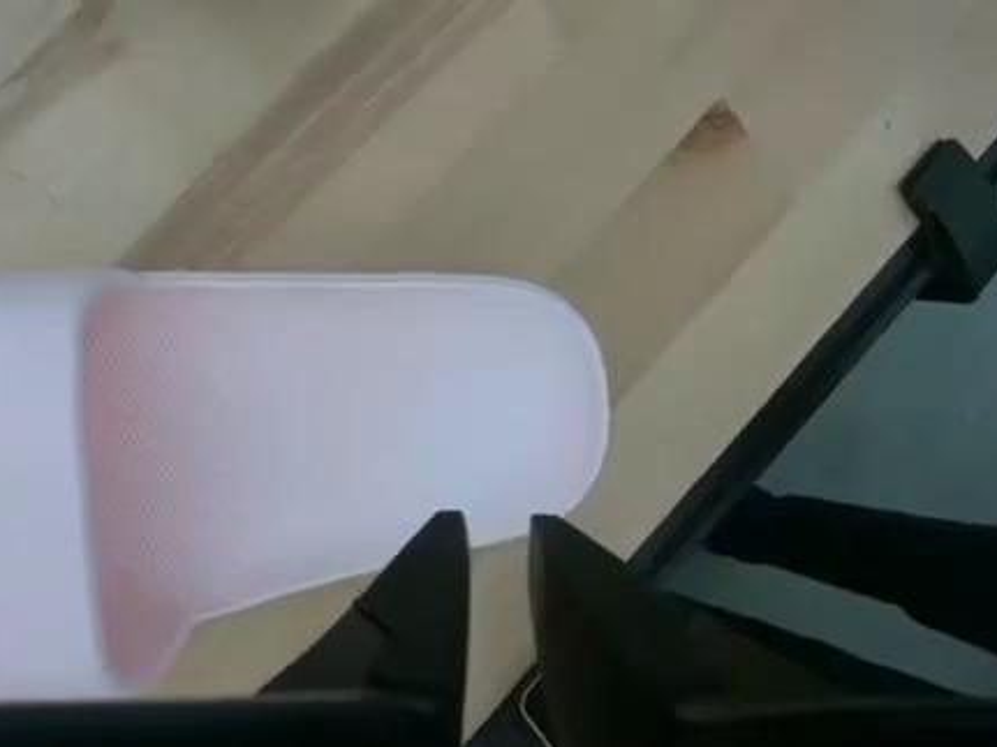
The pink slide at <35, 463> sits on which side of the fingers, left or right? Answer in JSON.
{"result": "left"}
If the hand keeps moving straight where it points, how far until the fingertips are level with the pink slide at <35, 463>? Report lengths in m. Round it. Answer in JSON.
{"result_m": 0.04}
